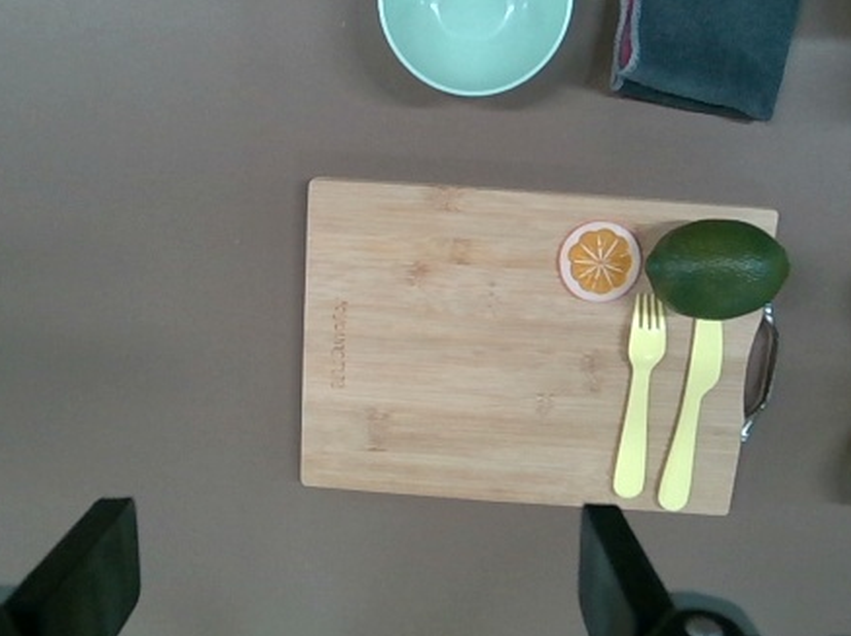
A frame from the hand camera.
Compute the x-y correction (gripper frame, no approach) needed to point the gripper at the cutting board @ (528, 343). Right 10 cm, then down 5 cm.
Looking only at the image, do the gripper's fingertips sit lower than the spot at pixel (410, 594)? No.
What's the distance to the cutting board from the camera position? Around 55 cm.
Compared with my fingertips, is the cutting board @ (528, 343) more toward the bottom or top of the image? Top.
